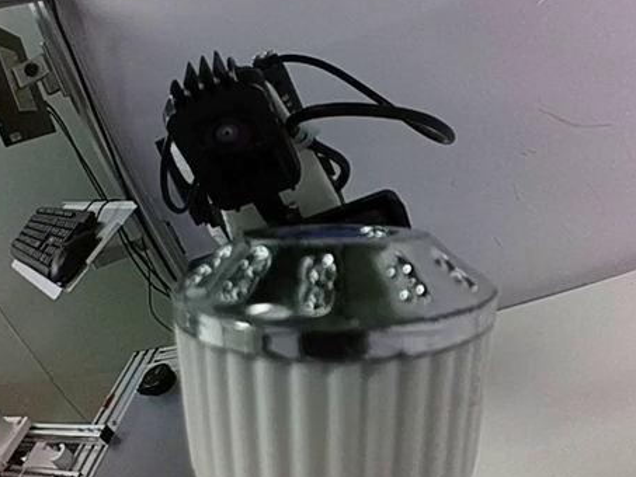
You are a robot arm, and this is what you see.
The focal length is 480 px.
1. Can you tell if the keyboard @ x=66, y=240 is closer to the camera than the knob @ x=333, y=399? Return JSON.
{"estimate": false}
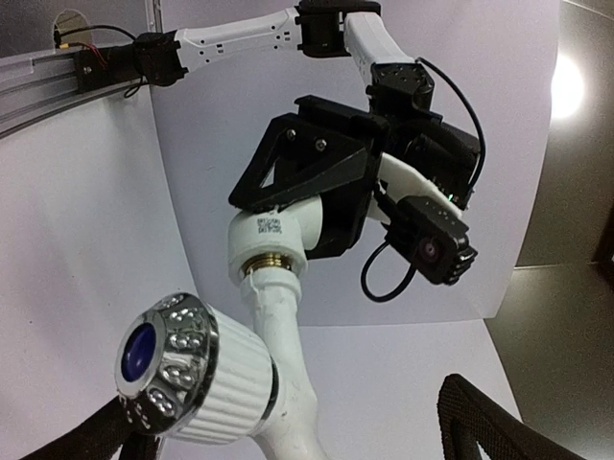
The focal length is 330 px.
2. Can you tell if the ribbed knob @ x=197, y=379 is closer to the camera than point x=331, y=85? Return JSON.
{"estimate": true}
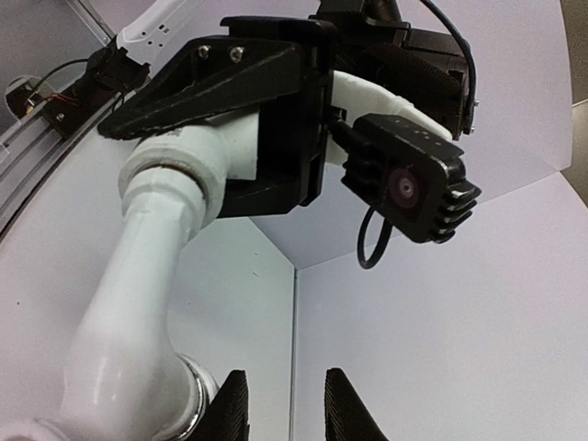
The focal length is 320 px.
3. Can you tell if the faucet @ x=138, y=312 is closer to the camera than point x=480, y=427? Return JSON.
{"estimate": true}
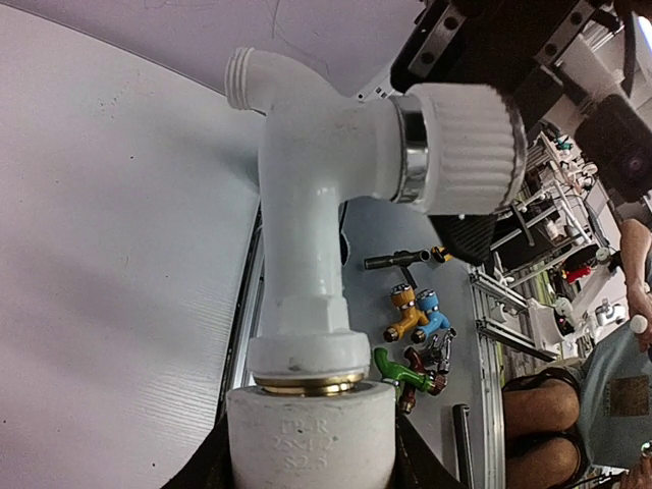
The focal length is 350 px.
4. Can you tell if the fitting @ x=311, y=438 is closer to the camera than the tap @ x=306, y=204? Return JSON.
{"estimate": true}
